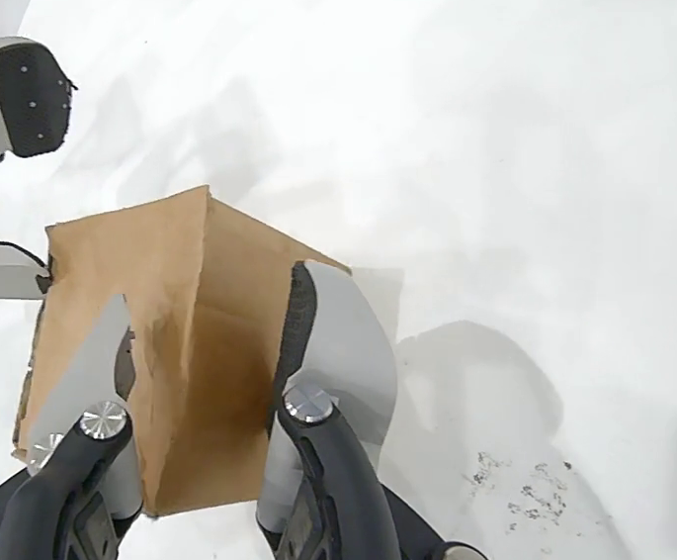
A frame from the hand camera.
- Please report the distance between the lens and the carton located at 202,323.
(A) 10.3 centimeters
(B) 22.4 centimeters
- A
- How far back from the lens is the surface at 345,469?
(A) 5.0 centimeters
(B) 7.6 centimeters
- B
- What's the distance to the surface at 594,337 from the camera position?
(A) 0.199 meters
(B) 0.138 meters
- B
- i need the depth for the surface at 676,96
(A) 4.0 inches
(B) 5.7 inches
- B
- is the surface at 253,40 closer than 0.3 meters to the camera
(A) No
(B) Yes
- B
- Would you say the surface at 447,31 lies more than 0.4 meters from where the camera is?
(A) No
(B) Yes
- A
